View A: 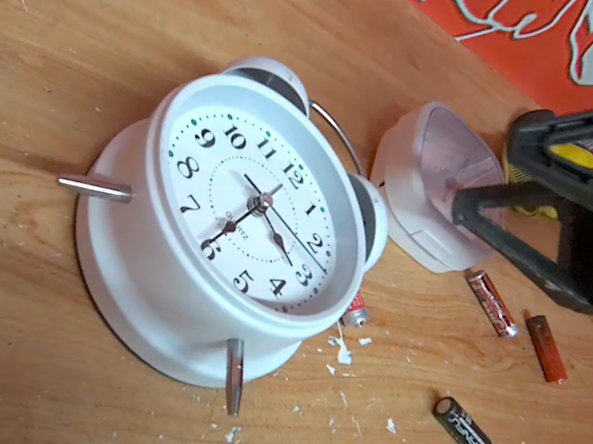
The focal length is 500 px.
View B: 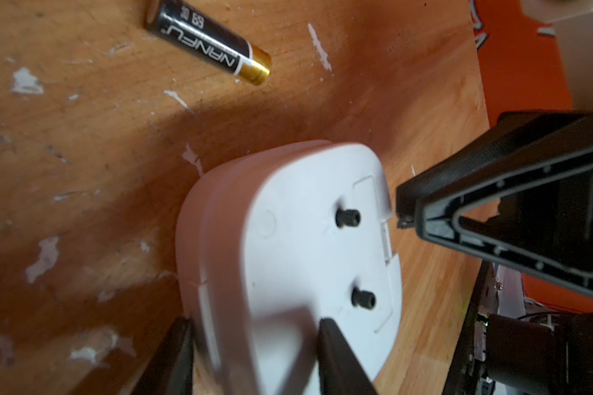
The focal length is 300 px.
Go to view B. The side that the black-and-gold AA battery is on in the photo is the left.
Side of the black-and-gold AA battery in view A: right.
